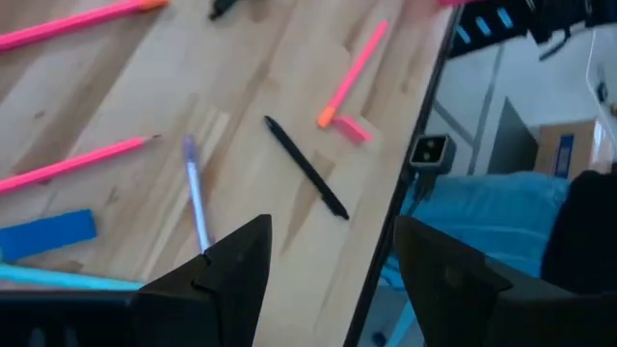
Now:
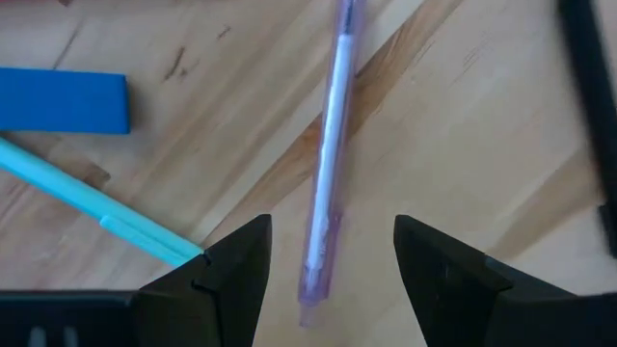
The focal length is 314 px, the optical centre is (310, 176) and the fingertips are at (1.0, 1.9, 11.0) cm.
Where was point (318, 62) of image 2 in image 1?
[181, 176]
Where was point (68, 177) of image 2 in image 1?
[58, 273]
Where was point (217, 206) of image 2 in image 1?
[149, 261]
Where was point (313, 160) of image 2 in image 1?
[192, 219]
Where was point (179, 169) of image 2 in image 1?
[124, 247]
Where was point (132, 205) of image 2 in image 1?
[100, 275]
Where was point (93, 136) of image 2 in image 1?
[72, 245]
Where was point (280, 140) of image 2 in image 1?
[173, 215]
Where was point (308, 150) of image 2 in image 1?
[188, 216]
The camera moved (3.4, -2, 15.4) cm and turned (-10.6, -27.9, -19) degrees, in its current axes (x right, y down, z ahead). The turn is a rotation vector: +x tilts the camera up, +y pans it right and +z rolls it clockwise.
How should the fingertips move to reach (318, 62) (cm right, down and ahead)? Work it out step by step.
Same point in image 1: (181, 176)
Lens distortion: small
Without the rotation = (181, 176) rotated by (10.6, 27.9, 19) degrees = (353, 104)
Shift in y = 104 − 62 = 42 px
Pixels from centre = 104 − 176 = -72 px
Depth = (focal length × move down − pixels from centre × move ahead) / shift = (314 × (-2) − (-72) × 15.4) / 42 = (-628 − (-1108.8)) / 42 = 480.8 / 42 = 11.4 cm
Right of the camera = (x − centre x) × depth / focal length = (318 − 310) × 11.4 / 314 = 0.3 cm
Down from the camera = (y − centre y) × depth / focal length = (62 − 176) × 11.4 / 314 = -4.1 cm
Offset = (right, down, depth) − fingertips = (0.3, -4.1, 11.4) − (1.0, 1.9, 11.0) = (-0.7, -6.0, 0.4) cm
Between the fingers? no
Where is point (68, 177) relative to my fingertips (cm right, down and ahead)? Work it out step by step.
Same point in image 1: (58, 273)
Lens distortion: small
Without the rotation = (58, 273) rotated by (10.6, 27.9, 19) degrees = (246, 153)
Shift in x = 246 − 68 = 178 px
Pixels from centre = 246 − 310 = -64 px
Depth = (focal length × move right − pixels from centre × move ahead) / shift = (314 × 3.4 − (-64) × 15.4) / 178 = (1067.6 − (-985.6)) / 178 = 2053.2 / 178 = 11.5 cm
Right of the camera ≈ -9.0 cm
Down from the camera ≈ 0.0 cm
Offset = (right, down, depth) − fingertips = (-9.0, 0.0, 11.5) − (1.0, 1.9, 11.0) = (-10.0, -1.9, 0.5) cm
Between the fingers? no
